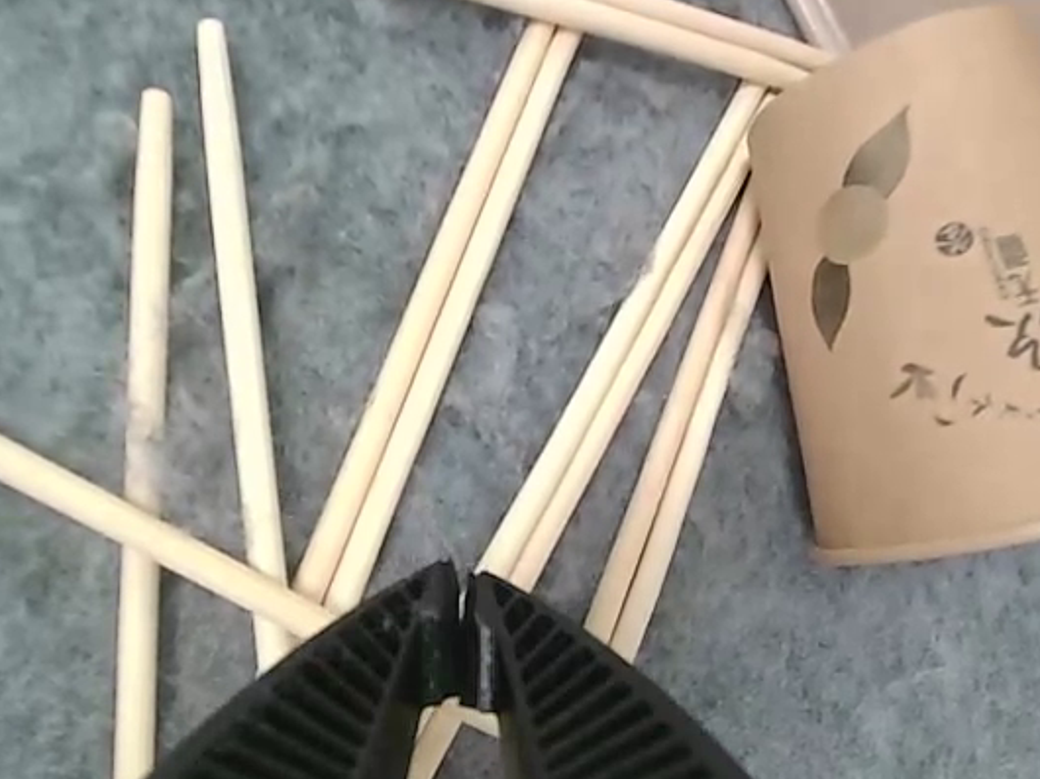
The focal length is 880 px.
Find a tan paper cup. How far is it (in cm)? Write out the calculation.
Location: (954, 261)
Opposite edges: (911, 28), (1003, 544)
Size in pixels = √((1003 − 911)² + (544 − 28)²) = 524 px
True size ≈ 8.7 cm
Depth = focal length × true size ÷ size in pixels = 880 × 8.7 ÷ 524 = 14.6 cm
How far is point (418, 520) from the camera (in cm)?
15.9
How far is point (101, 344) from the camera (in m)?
0.139
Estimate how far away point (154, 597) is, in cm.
13.7
